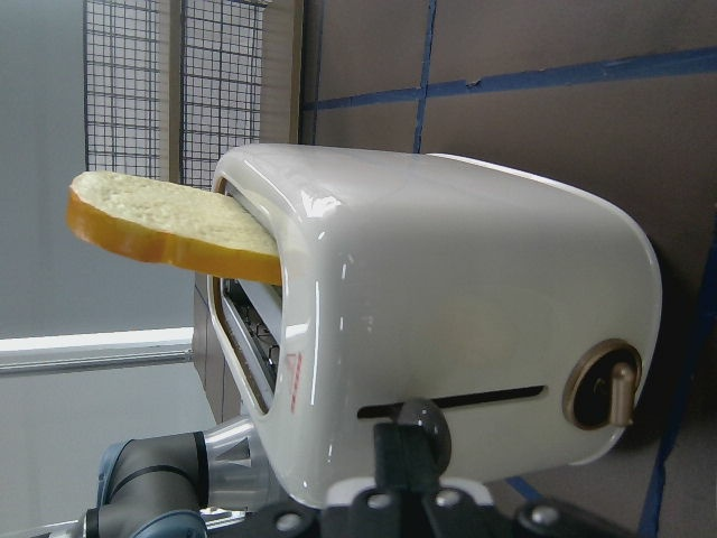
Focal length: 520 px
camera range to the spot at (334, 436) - 16.7 cm
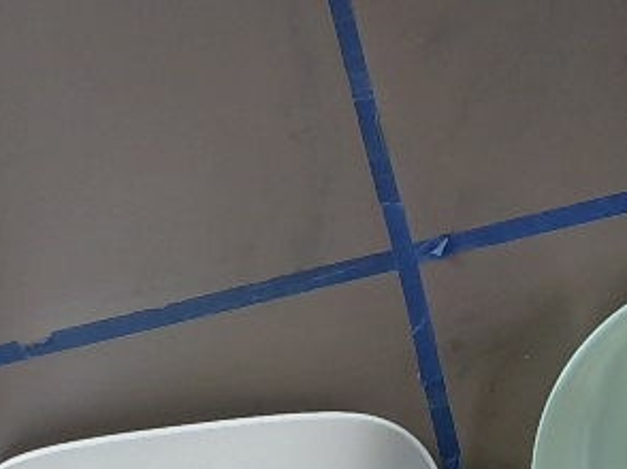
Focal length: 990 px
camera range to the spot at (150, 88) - 46.7 cm
